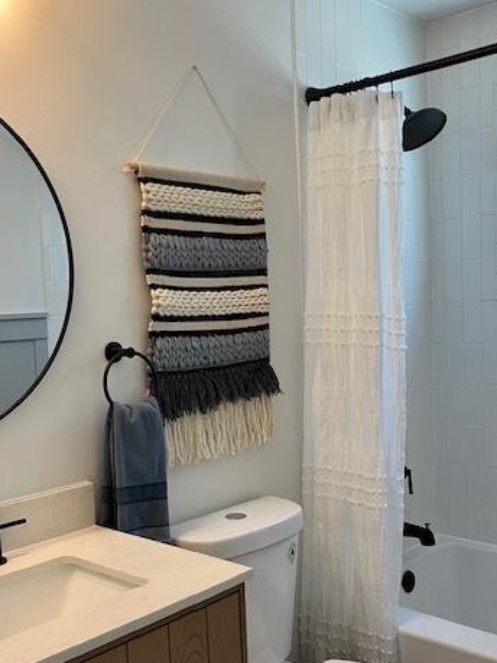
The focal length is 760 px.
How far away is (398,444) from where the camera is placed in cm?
220

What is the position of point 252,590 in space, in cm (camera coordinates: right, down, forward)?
(1, 67, 194)

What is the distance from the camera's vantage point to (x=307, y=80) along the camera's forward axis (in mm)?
2463

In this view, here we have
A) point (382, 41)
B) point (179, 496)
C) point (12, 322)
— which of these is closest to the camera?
point (12, 322)

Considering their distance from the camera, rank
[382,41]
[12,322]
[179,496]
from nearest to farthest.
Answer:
[12,322], [179,496], [382,41]

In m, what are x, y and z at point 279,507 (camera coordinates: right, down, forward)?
(0.09, 0.50, 2.11)

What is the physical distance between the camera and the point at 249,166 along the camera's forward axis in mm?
2274

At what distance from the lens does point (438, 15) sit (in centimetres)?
292

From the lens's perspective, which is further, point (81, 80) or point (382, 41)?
point (382, 41)

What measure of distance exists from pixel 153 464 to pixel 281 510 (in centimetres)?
44

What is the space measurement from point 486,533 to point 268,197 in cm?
159

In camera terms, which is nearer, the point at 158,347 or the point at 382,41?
the point at 158,347

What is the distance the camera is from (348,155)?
2.27 m

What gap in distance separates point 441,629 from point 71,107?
174 cm

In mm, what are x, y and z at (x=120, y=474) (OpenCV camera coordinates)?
(-302, 338, 1780)

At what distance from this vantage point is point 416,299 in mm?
2969

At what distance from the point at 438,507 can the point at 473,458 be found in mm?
263

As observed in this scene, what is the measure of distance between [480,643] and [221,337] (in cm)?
112

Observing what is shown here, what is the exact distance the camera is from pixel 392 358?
7.20 ft

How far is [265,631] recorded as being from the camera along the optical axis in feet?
6.48

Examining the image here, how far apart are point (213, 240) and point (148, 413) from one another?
1.76ft

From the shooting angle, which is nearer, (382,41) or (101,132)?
(101,132)

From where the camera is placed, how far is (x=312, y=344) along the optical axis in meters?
2.33
